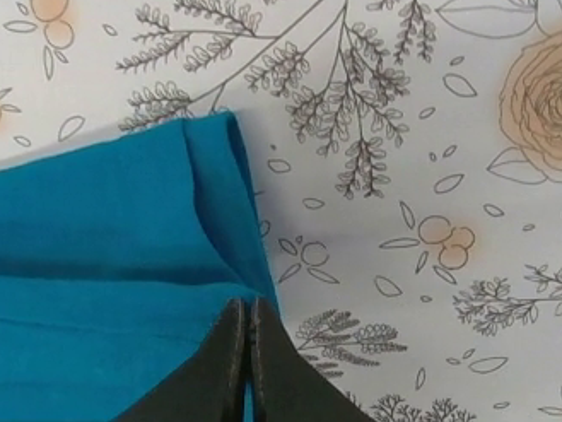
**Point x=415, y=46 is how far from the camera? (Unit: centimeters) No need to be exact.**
19 cm

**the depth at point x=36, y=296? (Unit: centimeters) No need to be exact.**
21 cm

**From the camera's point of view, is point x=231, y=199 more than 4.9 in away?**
yes

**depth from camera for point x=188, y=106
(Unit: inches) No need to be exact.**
8 in

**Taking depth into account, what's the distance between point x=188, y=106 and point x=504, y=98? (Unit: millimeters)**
92 mm

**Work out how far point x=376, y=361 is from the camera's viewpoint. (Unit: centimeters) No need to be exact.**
21 cm

